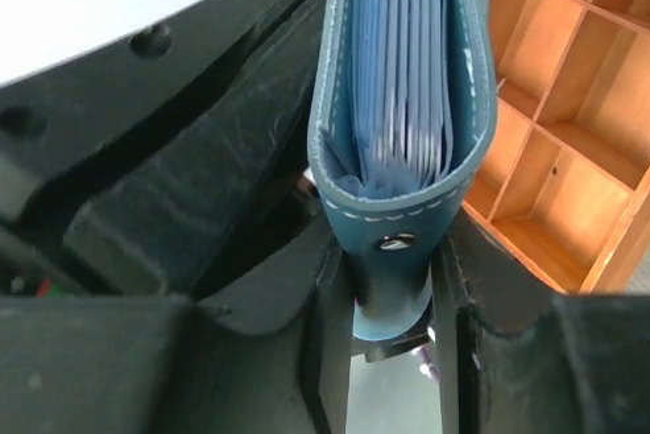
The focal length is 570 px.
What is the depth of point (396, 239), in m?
0.095
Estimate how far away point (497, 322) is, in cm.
6.6
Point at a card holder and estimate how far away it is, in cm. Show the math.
Pixel: (405, 102)
Edges: (315, 93), (495, 119)
Size in the image = √((495 - 315)² + (119 - 93)²) = 182 px
True size ≈ 3.0 cm
Distance = focal length · true size / size in the image = 570 · 3.0 / 182 = 9.4 cm
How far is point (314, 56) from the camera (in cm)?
13.8
